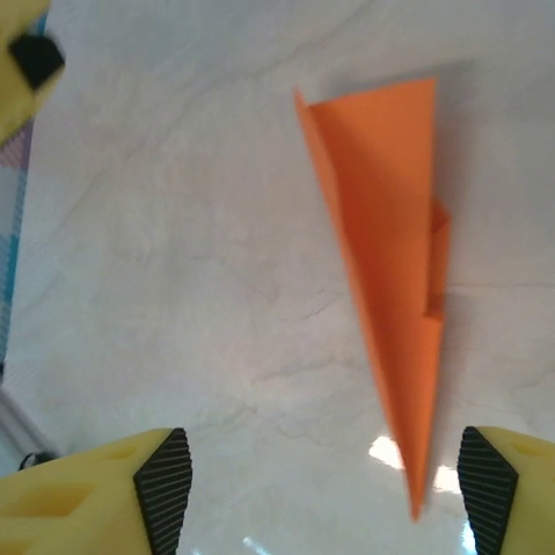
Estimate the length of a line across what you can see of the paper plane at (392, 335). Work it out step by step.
Real size ≈ 19.4 cm
Endpoints: (364, 92), (414, 519)
Size in the image = sqrt((414 - 364)^2 + (519 - 92)^2) = 430 px
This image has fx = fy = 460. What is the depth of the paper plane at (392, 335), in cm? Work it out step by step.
Depth = focal length * real size / size in the image = 460 * 19.4 / 430 = 20.8 cm
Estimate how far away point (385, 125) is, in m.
0.20
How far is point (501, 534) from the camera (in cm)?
7.4
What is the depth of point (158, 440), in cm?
8.2
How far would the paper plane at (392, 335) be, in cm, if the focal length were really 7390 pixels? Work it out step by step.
Depth = focal length * real size / size in the image = 7390 * 19.4 / 430 = 333.4 cm
